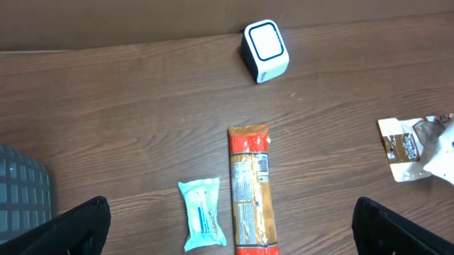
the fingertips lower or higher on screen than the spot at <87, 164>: lower
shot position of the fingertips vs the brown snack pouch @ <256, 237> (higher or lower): higher
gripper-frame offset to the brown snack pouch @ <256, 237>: right by 2 in, down by 12 in and forward by 9 in
